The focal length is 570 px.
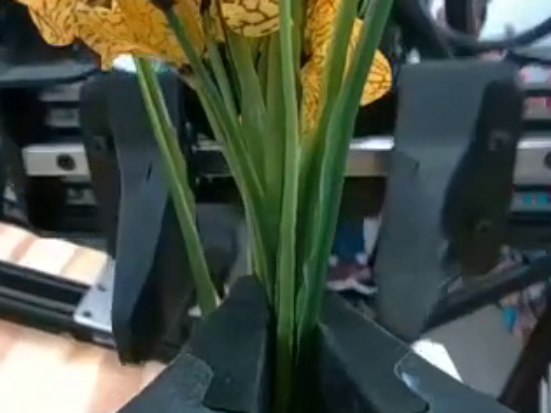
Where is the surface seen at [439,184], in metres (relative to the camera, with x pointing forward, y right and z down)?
(0.128, 0.036, -0.005)

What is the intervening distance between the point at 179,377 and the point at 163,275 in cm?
5.4

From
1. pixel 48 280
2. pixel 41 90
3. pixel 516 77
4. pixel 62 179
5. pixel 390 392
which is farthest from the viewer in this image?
pixel 48 280

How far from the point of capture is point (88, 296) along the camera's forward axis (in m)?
0.563

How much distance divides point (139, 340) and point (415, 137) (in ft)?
0.259

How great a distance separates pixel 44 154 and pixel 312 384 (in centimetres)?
12.1

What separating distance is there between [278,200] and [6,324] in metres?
0.500

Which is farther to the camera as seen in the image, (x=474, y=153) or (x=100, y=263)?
(x=100, y=263)

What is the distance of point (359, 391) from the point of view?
66 millimetres

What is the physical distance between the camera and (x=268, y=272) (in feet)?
0.330

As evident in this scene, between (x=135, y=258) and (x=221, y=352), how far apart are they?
0.045 metres

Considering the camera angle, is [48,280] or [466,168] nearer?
[466,168]

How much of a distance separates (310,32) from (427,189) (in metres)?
0.047

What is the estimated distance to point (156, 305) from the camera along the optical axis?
114 mm

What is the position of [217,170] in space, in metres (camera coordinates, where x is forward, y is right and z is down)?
(0.170, -0.018, -0.011)

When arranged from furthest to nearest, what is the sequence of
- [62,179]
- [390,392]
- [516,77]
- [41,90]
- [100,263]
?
[100,263] > [62,179] > [41,90] > [516,77] > [390,392]

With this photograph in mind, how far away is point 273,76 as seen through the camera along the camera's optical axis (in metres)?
0.097

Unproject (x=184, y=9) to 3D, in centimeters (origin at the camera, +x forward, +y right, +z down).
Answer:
(9.6, -1.6, -3.4)

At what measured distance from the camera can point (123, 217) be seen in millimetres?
124

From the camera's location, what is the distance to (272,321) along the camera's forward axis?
0.089m

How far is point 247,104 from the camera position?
99 mm

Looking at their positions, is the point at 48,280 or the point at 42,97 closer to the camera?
the point at 42,97

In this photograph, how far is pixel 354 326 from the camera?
0.084m
